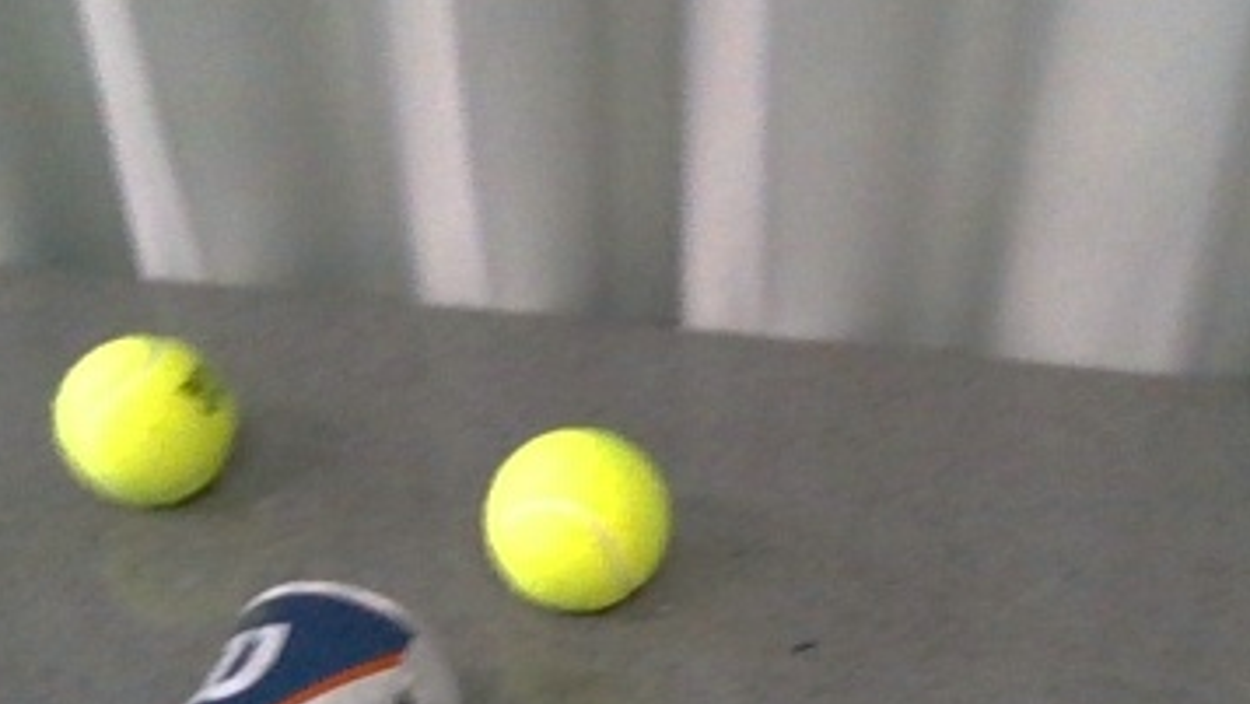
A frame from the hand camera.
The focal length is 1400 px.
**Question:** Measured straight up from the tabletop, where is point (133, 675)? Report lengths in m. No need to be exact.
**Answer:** Its height is 0.00 meters.

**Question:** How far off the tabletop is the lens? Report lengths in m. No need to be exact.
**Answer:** It's 0.35 meters up.

